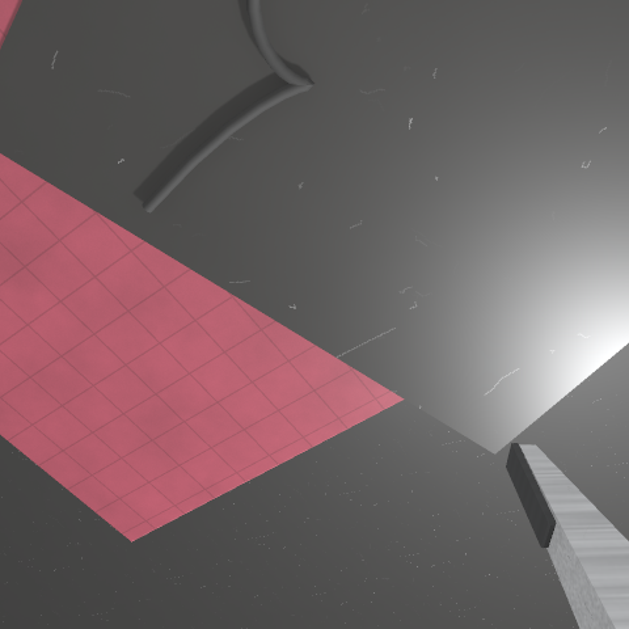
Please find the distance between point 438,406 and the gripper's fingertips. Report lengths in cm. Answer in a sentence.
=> The gap between the jaw tips and point 438,406 is about 37.8 centimeters.
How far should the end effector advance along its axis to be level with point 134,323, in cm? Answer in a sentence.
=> Moving straight along its axis, the tool tip reaches the level of point 134,323 after 28.6 centimeters.
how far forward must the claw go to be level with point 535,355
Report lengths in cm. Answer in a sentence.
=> Depth-wise, along the approach, point 535,355 lies in front of the fingers by 27.4 centimeters.
